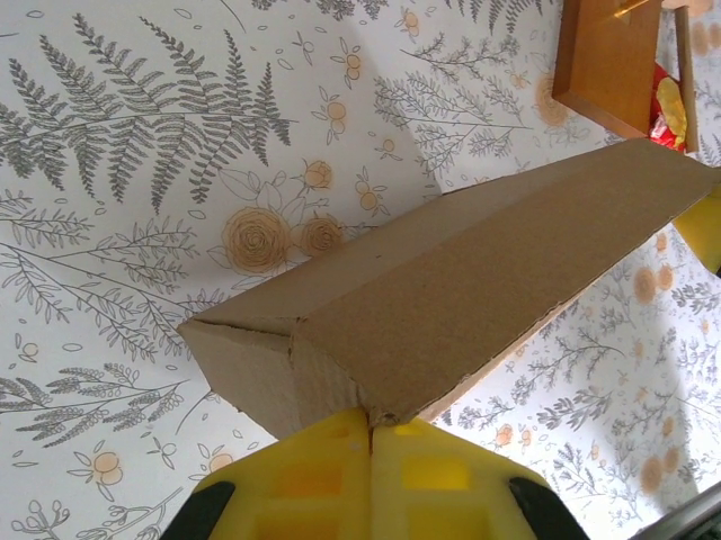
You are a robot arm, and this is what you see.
Guess how far the surface at x=101, y=505 is from the lens. Answer in m. Answer: 0.220
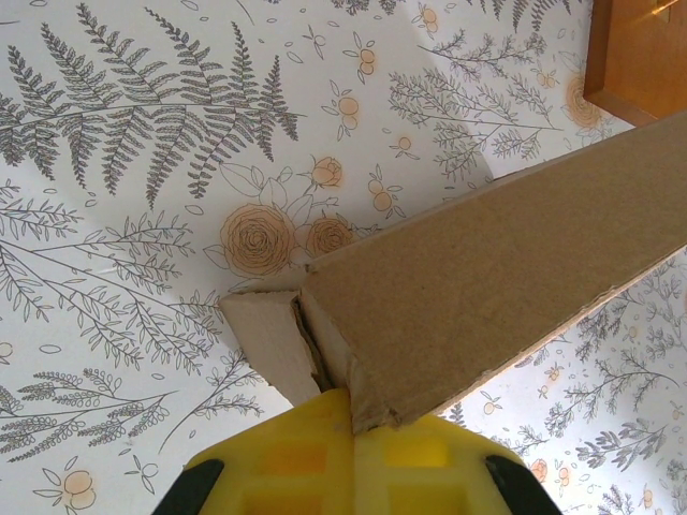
Guess how far the surface at x=283, y=135 is from the lens. Answer in m. Answer: 0.236
